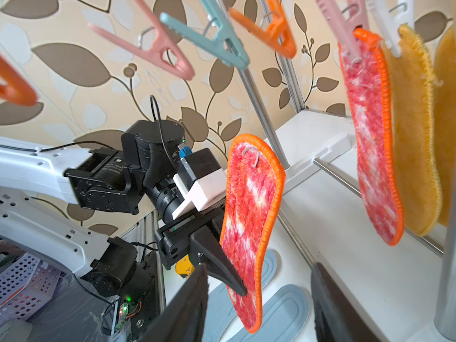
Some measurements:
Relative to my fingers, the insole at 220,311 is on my left.
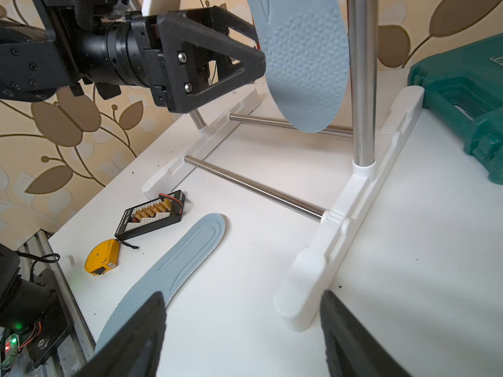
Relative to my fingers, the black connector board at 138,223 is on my left.
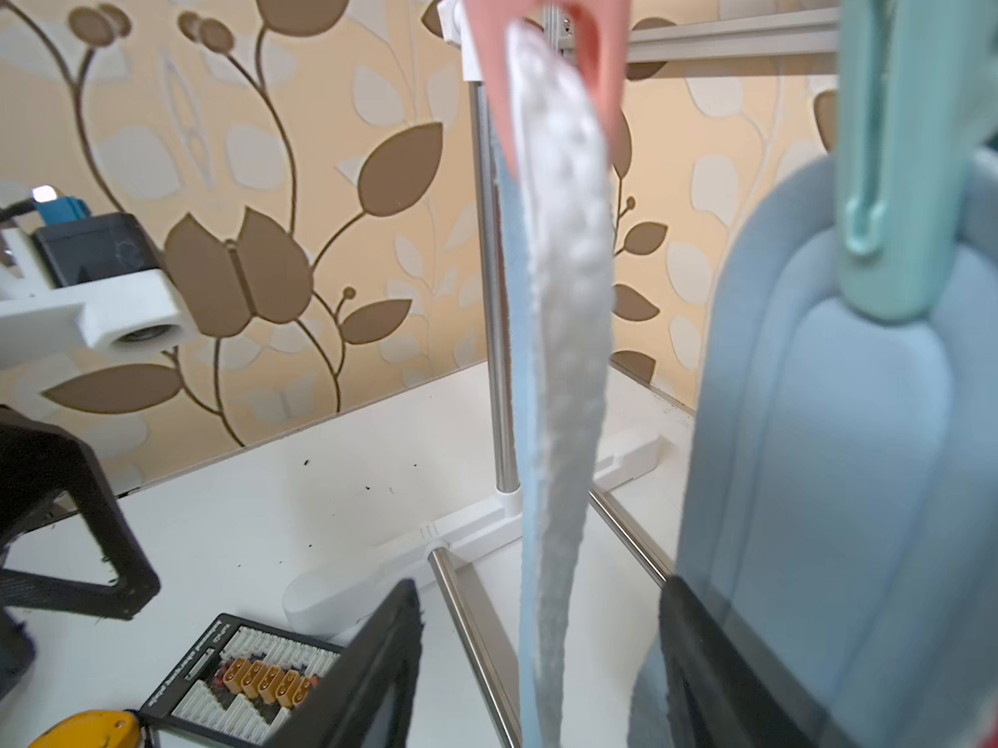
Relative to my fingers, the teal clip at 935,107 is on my right.
